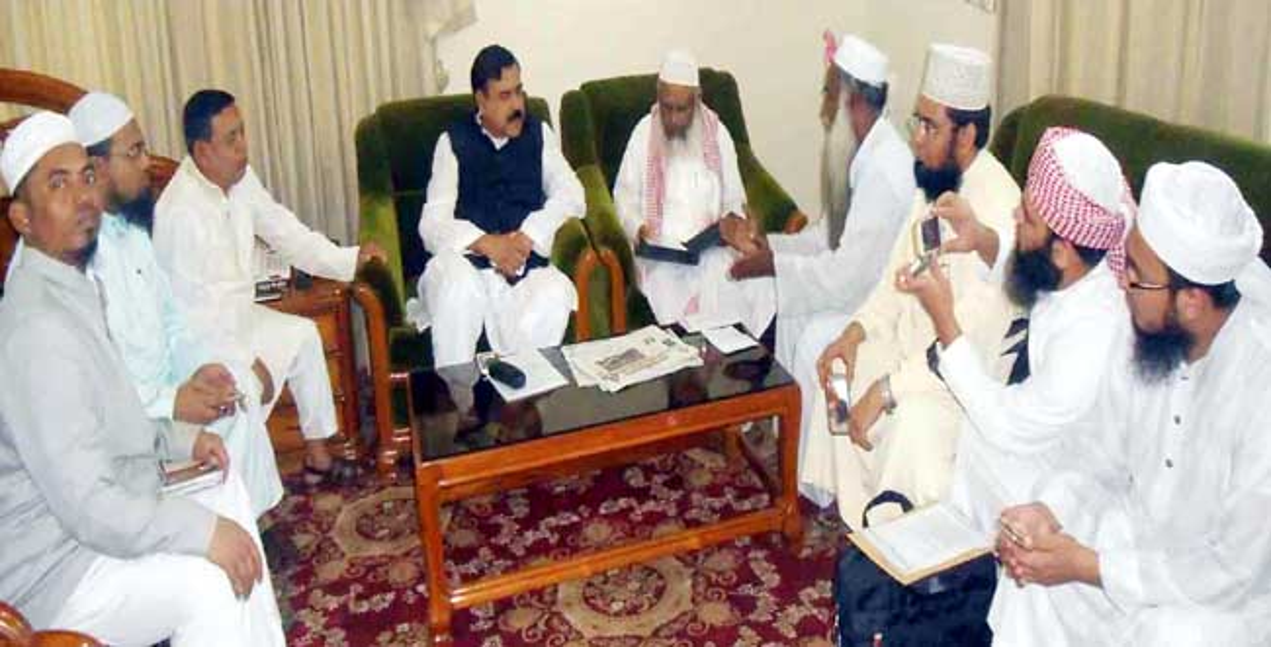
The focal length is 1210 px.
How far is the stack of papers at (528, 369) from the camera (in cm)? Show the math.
Opposite edges: (478, 356), (569, 382)
Physical span: about 25.8 cm
Span in the image = sqrt((569 - 478)^2 + (382 - 356)^2) = 95 px
Distance = focal length * physical span / span in the image = 1210 * 25.8 / 95 = 328.6 cm
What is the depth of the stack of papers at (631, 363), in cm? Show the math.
Opposite edges: (572, 377), (698, 348)
Physical span: about 35.9 cm
Span in the image = sqrt((698 - 572)^2 + (377 - 348)^2) = 129 px
Distance = focal length * physical span / span in the image = 1210 * 35.9 / 129 = 336.7 cm
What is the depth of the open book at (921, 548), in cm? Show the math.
Opposite edges: (848, 534), (993, 549)
Physical span: about 29.1 cm
Span in the image = sqrt((993 - 848)^2 + (549 - 534)^2) = 146 px
Distance = focal length * physical span / span in the image = 1210 * 29.1 / 146 = 241.2 cm
